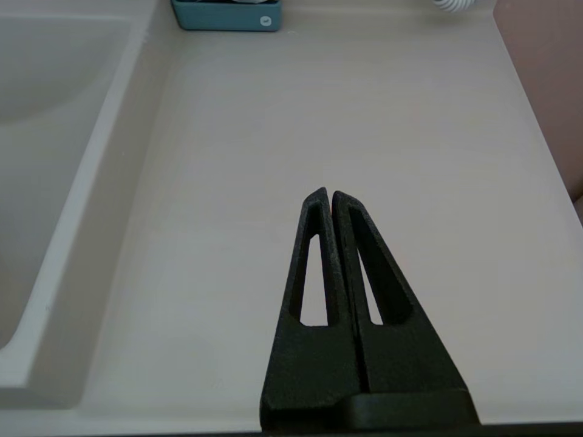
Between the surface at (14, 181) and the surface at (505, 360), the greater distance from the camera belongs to the surface at (14, 181).
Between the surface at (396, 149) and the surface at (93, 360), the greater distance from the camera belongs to the surface at (396, 149).
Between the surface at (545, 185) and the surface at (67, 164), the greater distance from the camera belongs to the surface at (67, 164).
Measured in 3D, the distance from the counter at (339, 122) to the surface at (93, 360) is 293 millimetres.
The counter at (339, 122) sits 390 millimetres from the camera.
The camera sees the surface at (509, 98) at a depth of 404 millimetres.
